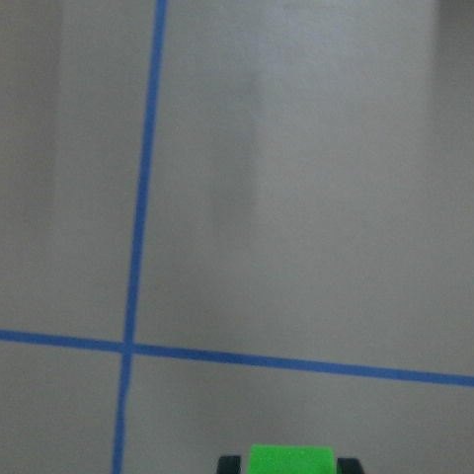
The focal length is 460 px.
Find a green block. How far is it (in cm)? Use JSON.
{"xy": [269, 459], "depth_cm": 17.0}
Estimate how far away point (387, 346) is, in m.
0.429
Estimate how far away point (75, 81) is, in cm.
41.6
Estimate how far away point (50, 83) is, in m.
0.415
